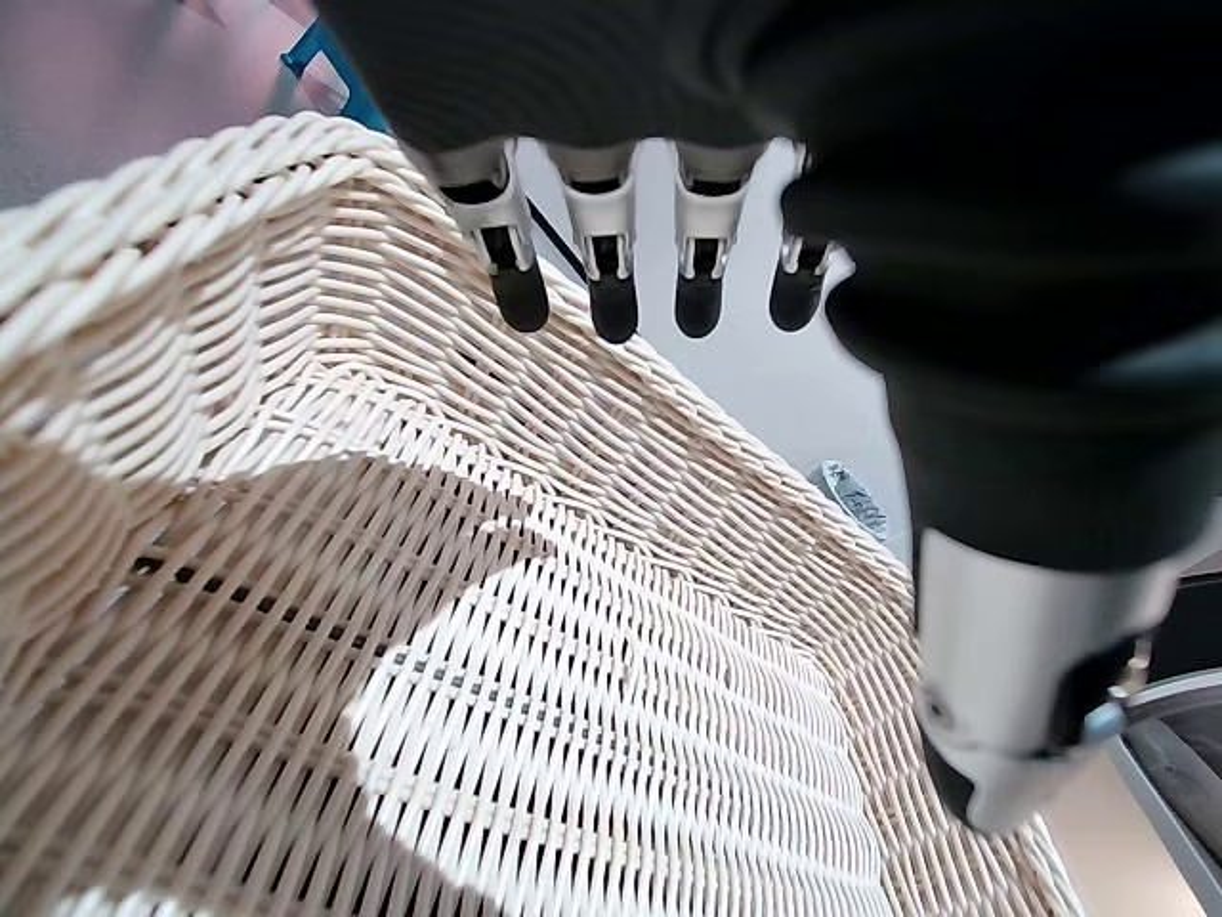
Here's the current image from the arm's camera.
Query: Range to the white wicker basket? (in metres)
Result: ~0.152 meters
